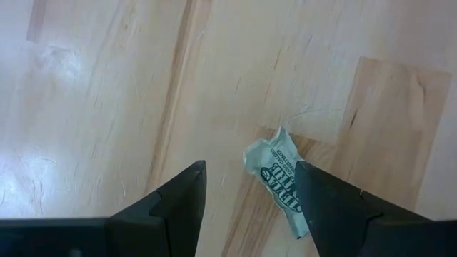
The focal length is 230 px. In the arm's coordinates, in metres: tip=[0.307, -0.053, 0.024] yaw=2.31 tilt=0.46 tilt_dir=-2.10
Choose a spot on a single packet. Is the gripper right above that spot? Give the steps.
Single packet: at (280, 187)
Going straight down, the gripper lands at: (254, 167)
Error right in the picture: about 0.015 m
Error up in the picture: about -0.011 m
Picture right, in the arm's axes = (cos(yaw), sin(yaw)) = (cos(2.31), sin(2.31)) = (-0.674, 0.739)
Picture up, in the arm's axes = (-sin(yaw), cos(yaw)) = (-0.739, -0.674)
Move = error right * picture right + error up * picture up = 0.015 * (-0.674, 0.739) + (-0.011) * (-0.739, -0.674) = (-0.002, 0.018) m
Goal = tip + move = (0.307, -0.053) + (-0.002, 0.018) = (0.305, -0.035) m
Length of the move = sqrt((-0.002)^2 + 0.018^2) = 0.018 m
Lined up (within 0.02 m)? 0.018 < 0.02, so yes
